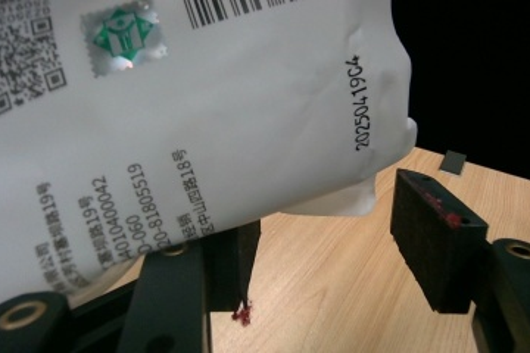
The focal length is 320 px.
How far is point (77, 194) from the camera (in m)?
0.046
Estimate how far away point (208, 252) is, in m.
0.060
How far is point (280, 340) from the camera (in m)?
0.175
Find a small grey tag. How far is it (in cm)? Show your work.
Location: (121, 28)
Endpoints: (88, 47), (159, 27)
Apparent size = sqrt((159 - 88)^2 + (47 - 27)^2) = 74 px
Real size: about 1.1 cm
Distance = focal length * real size / apparent size = 320 * 1.1 / 74 = 4.8 cm
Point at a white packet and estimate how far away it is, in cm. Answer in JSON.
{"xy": [190, 115], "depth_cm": 4.8}
